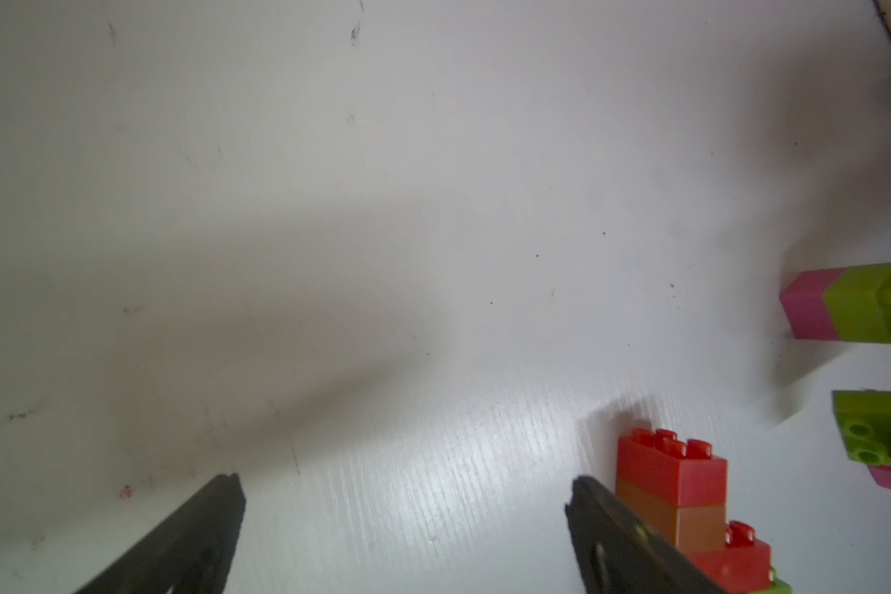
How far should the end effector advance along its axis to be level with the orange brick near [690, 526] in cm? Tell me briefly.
Around 3.1 cm forward.

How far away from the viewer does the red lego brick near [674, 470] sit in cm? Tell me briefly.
Its depth is about 15.4 cm.

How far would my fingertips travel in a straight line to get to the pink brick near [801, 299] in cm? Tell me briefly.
Looks like 27.5 cm.

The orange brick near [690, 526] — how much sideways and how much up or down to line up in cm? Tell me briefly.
I'd say 12.9 cm to the right and 6.6 cm down.

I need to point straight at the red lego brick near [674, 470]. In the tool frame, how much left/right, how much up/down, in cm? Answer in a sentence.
It's 12.3 cm to the right and 4.5 cm down in the gripper's frame.

